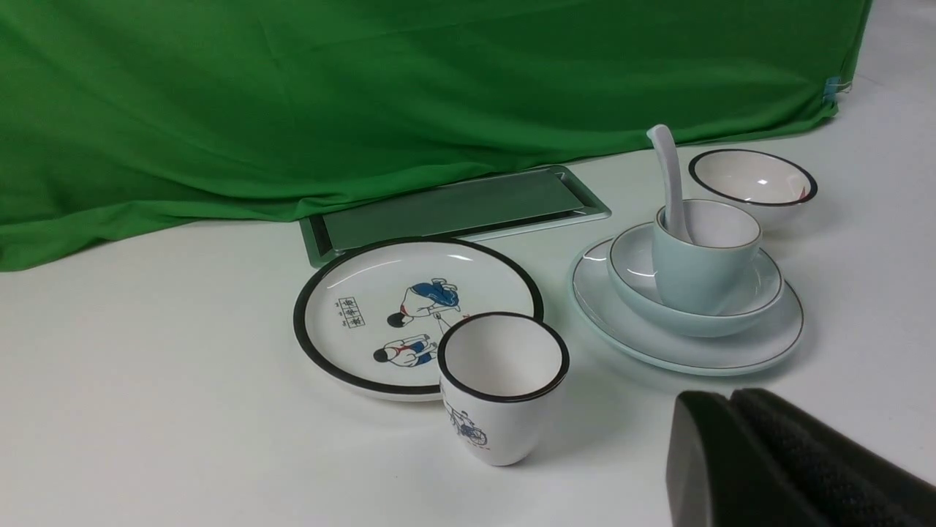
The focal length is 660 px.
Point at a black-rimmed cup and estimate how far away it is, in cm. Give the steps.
Location: (502, 350)
Edge pixels: (499, 312), (514, 462)
Apparent size = √((514 − 499)² + (462 − 312)²) = 151 px
True size ≈ 9.1 cm
Distance from the camera = focal length × true size ÷ apparent size = 660 × 9.1 ÷ 151 = 39.8 cm
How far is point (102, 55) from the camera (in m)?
0.552
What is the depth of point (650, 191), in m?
0.708
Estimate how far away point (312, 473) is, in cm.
40.9
